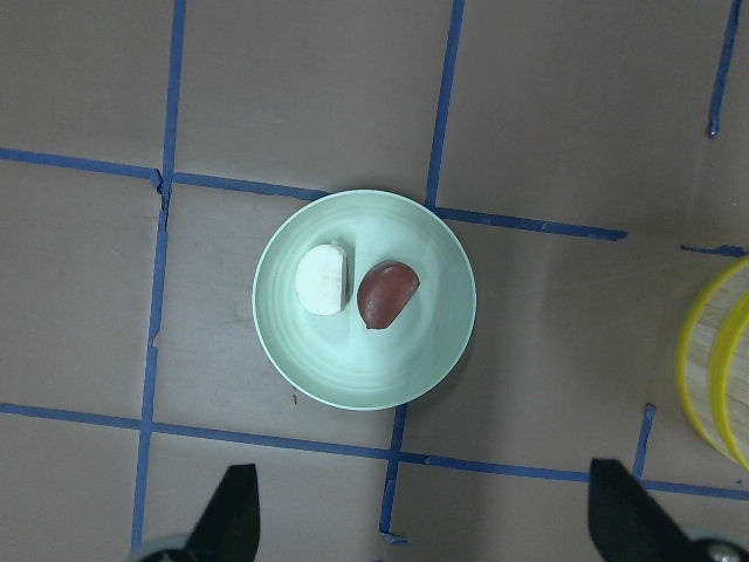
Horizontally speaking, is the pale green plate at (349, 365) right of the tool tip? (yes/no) no
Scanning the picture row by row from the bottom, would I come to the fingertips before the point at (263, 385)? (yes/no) yes
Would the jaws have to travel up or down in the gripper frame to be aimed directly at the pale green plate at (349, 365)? down
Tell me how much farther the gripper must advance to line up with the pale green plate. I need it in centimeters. 34.9
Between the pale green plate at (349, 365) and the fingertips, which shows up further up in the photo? the pale green plate at (349, 365)
